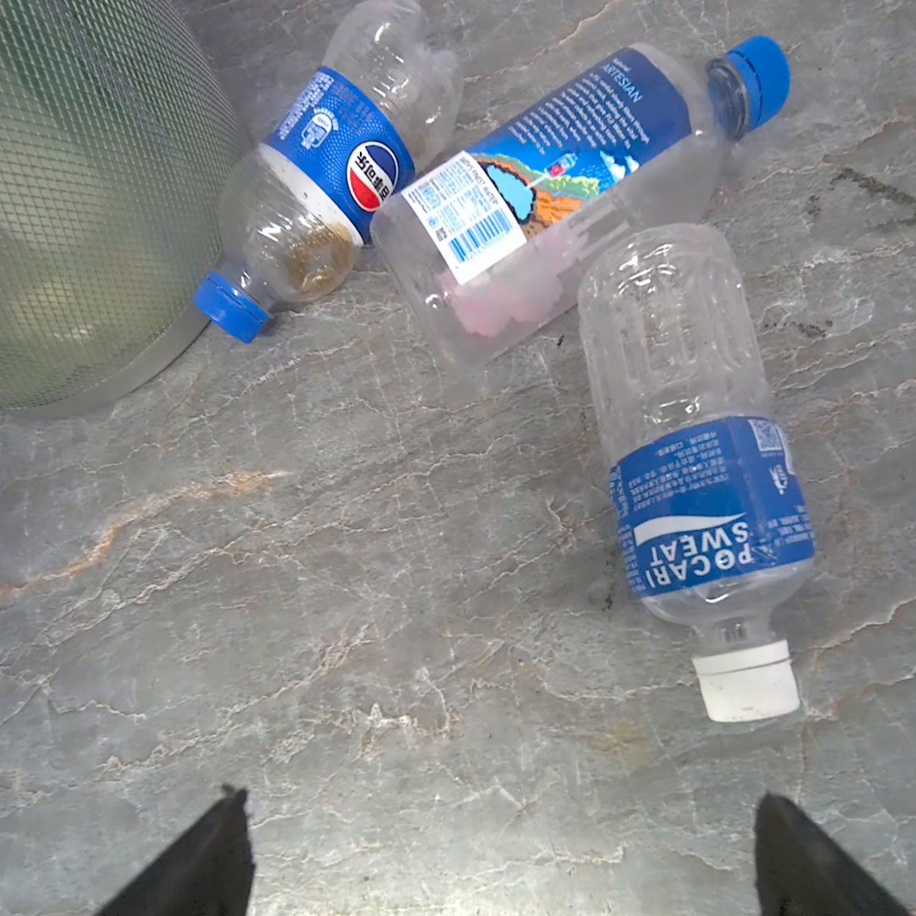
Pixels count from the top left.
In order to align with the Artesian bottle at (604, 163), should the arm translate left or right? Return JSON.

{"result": "right"}

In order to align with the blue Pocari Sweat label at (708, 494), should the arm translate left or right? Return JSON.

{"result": "right"}

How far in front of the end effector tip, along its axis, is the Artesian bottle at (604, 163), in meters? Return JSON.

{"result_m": 0.180}

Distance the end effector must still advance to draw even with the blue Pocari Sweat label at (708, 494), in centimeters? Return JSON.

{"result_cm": 10.4}

